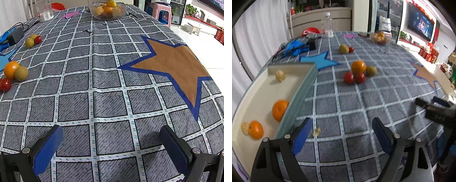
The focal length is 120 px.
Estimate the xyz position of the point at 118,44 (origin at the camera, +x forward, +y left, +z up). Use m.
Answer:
(0.214, -0.014, 0.091)

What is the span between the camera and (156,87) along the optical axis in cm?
14.6

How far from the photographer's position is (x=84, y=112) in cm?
12.5

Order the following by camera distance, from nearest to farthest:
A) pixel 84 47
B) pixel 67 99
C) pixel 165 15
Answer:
pixel 67 99 → pixel 84 47 → pixel 165 15

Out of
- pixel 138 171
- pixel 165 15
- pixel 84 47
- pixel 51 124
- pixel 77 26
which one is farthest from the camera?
pixel 165 15

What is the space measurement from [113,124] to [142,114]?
0.034m

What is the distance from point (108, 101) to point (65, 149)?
0.072 metres

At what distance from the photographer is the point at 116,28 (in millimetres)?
266

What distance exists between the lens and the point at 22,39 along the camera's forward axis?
0.925 ft

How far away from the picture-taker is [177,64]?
0.563 feet

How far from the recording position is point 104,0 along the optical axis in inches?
46.47

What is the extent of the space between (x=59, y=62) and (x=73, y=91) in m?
0.076

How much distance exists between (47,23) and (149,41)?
0.388 meters

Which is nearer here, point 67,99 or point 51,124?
point 51,124

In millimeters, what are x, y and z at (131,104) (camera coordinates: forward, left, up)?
(132, -22, -15)

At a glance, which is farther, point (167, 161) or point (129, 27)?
point (129, 27)

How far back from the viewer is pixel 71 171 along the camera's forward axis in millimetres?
85

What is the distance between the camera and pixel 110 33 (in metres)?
0.248

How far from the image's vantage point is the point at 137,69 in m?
0.168

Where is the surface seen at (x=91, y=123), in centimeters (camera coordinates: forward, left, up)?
(11.6, 2.1, -3.4)

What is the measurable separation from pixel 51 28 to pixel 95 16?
0.149 m

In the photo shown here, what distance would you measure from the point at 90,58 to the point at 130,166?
0.163 meters

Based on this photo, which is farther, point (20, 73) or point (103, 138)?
point (20, 73)
